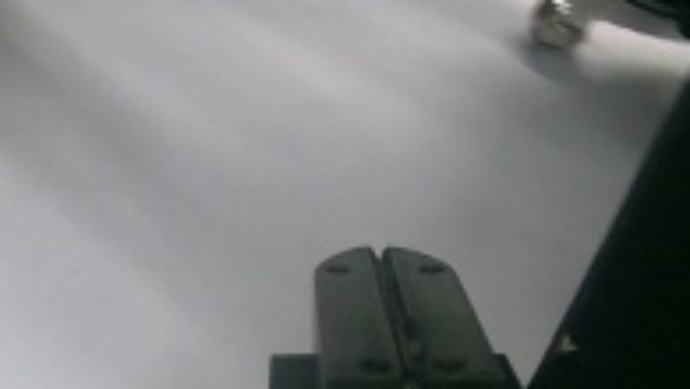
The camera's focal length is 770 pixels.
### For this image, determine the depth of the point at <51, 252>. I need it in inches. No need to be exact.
5 in

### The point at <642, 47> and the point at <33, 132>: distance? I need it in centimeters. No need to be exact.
13 cm

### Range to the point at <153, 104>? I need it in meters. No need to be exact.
0.16 m

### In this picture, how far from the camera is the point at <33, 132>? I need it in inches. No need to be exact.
6 in

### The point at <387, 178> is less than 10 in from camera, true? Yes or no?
yes

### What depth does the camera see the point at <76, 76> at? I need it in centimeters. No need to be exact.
16 cm

